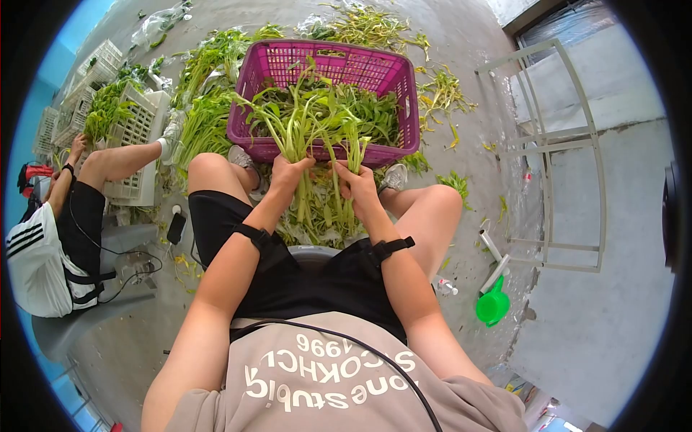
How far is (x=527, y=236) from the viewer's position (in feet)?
4.18

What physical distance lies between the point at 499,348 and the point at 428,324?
1650 millimetres

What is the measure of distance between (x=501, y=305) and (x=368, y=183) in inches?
47.86

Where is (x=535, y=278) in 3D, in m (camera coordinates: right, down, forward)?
(1.569, 0.503, 1.243)

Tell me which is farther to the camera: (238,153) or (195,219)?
(238,153)

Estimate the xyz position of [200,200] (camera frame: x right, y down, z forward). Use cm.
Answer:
(-27.8, -3.2, 36.8)

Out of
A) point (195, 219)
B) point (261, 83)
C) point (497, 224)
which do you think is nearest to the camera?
point (195, 219)

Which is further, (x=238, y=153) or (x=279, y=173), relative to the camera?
(x=238, y=153)

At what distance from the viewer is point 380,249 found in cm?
43.3

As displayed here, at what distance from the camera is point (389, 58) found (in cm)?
67.8

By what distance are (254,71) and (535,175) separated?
6.702 ft

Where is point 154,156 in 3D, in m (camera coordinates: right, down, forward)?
(-0.842, -0.271, 0.687)

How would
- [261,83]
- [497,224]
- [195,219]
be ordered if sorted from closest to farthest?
[195,219], [261,83], [497,224]

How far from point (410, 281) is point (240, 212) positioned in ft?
1.16

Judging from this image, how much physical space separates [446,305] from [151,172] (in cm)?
176.3

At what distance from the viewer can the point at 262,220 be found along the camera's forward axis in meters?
0.39

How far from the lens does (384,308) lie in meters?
0.44

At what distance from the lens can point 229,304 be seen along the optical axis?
0.33 metres

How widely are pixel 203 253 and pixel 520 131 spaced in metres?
2.10

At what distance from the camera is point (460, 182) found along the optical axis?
111.0 cm

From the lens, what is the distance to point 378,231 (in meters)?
0.44

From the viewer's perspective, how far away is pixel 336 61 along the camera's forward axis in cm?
72.3
